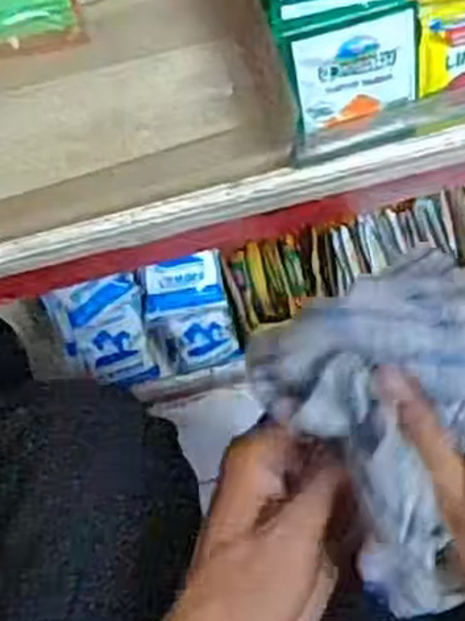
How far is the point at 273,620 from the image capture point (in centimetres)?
35.9

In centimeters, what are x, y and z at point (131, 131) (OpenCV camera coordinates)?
(-6.5, -11.4, 55.8)

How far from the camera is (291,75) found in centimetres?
50.0

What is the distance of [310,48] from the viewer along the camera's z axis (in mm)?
493

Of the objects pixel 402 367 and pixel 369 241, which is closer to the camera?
pixel 402 367

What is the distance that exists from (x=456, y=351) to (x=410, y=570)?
94mm

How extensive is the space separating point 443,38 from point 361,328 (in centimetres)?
24.9

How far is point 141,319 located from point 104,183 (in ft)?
1.140

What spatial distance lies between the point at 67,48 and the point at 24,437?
46.4 centimetres

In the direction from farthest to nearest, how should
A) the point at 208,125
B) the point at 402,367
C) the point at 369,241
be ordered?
1. the point at 369,241
2. the point at 208,125
3. the point at 402,367

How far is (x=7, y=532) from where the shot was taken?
90.0cm

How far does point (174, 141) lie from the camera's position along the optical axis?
1.822 feet

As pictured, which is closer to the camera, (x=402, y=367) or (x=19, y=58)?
(x=402, y=367)

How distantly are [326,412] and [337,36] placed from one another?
0.242m

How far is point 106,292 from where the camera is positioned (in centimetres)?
87.8

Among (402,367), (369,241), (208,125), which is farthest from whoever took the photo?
(369,241)

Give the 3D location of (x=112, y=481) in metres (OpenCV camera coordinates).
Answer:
(-0.127, 0.181, 0.921)

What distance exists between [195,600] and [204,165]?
0.292 meters

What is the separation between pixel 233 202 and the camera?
0.542 metres

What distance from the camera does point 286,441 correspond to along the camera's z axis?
38.2 centimetres

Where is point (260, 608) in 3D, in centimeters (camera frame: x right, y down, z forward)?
(1.1, 12.2, 35.7)

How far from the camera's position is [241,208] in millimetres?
546
